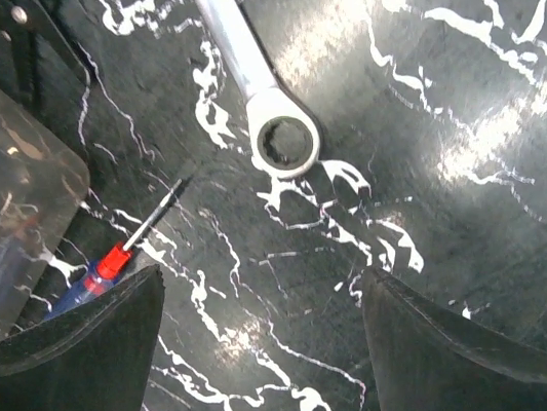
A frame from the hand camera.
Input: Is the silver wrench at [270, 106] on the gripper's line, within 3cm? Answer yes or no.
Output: yes
